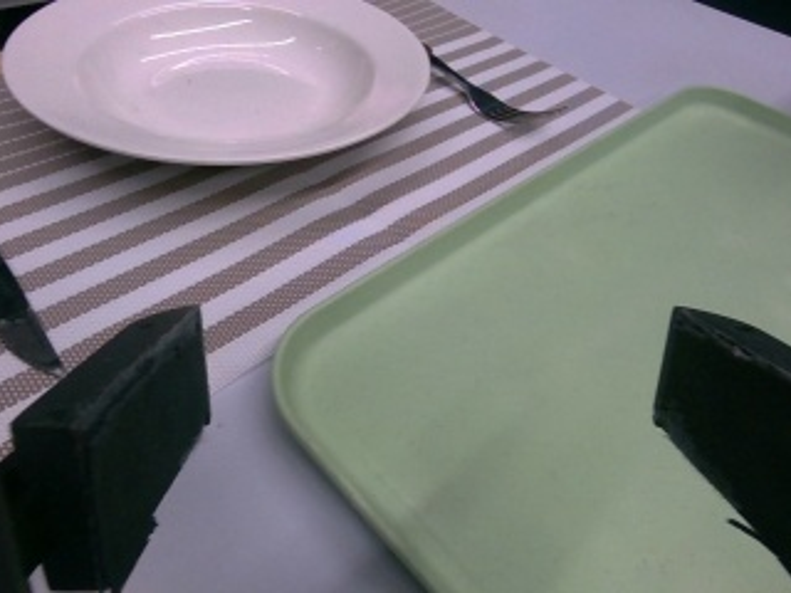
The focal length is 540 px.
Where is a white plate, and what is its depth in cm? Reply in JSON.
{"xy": [201, 80], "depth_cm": 30.6}
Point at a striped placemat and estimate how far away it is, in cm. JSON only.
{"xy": [132, 238], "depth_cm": 22.8}
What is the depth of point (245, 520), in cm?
15.7
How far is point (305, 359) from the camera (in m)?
0.192
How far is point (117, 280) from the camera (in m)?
0.212
